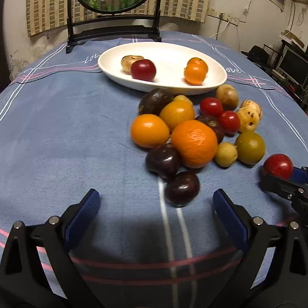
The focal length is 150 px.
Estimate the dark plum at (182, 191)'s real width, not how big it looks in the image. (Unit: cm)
3.2 centimeters

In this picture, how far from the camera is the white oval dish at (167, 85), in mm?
176 millimeters

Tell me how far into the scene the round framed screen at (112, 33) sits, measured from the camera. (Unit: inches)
16.5 inches

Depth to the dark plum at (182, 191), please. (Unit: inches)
4.2 inches

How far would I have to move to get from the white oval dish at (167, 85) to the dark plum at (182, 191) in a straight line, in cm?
13.3 centimeters

